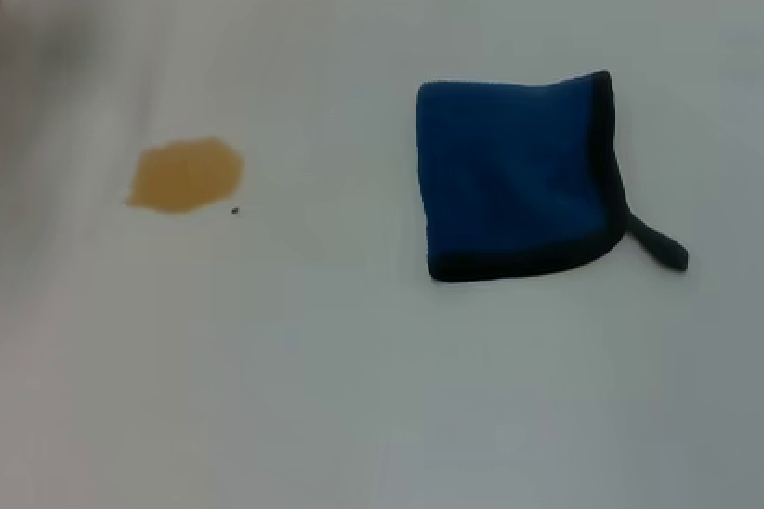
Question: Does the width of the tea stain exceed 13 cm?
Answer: no

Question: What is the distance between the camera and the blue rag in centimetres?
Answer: Relative to the camera, the blue rag sits at a depth of 58.3 cm.

